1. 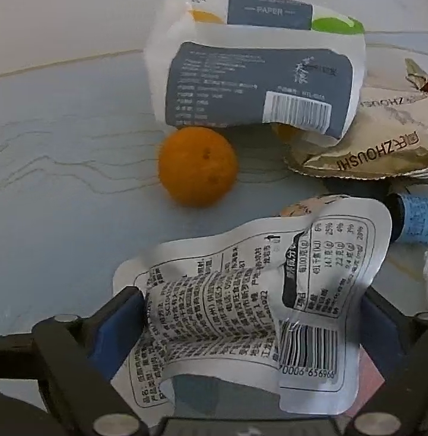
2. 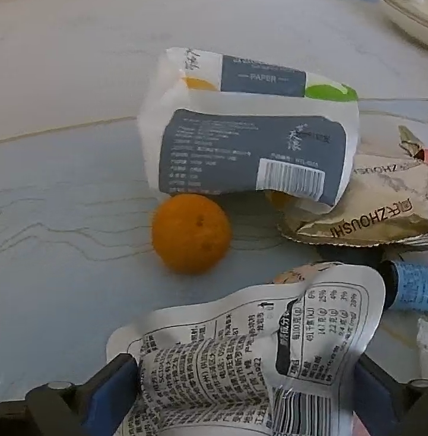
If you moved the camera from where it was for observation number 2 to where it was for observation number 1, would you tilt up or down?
down
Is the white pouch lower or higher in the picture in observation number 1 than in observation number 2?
higher
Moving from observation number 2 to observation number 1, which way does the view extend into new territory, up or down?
down
